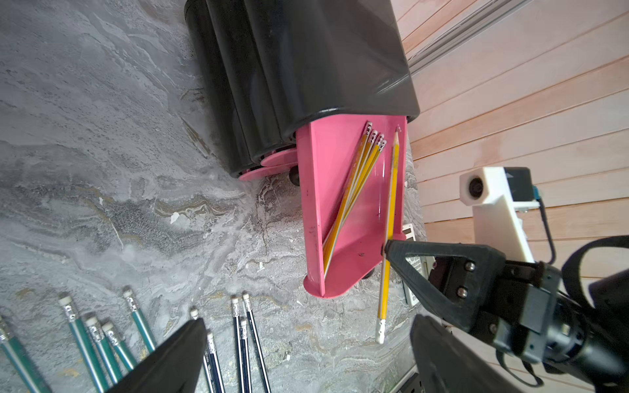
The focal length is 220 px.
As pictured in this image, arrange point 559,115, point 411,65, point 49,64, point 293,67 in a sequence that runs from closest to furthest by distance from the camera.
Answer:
point 293,67
point 49,64
point 559,115
point 411,65

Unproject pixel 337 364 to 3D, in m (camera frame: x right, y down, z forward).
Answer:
(0.045, 0.242, 0.346)

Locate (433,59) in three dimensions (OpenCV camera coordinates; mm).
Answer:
(357, -379, 631)

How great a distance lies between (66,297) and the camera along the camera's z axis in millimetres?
178

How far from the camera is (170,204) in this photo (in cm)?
24.0

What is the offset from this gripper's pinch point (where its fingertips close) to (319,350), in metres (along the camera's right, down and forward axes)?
(0.015, 0.161, 0.235)

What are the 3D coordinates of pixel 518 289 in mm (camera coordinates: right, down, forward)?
(147, 58, 154)

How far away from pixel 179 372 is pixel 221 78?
0.243 m

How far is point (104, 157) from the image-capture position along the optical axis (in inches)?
8.34

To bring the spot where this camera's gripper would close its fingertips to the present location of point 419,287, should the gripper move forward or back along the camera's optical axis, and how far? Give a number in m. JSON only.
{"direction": "forward", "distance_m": 0.075}

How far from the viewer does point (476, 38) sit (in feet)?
1.853

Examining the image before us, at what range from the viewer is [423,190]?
677 millimetres

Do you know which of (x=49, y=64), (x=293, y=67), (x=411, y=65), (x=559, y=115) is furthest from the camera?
(x=411, y=65)

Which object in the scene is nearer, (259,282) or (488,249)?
(488,249)

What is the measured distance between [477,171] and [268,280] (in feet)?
0.861

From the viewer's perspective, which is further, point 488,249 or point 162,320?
point 162,320

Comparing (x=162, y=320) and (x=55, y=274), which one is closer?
(x=55, y=274)

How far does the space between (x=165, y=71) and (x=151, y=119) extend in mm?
61

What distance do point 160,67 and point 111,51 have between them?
0.043 m

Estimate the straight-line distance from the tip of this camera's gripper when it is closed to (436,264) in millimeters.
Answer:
147

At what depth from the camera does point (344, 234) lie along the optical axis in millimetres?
271

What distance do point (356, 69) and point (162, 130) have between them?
0.216m

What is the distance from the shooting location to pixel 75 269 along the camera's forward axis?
188 mm

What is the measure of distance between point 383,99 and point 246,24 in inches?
5.40

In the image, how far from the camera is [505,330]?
0.152m

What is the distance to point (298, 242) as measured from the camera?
33.8cm

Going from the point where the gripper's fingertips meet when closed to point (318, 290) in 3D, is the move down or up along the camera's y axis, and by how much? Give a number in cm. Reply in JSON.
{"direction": "down", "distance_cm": 3.2}
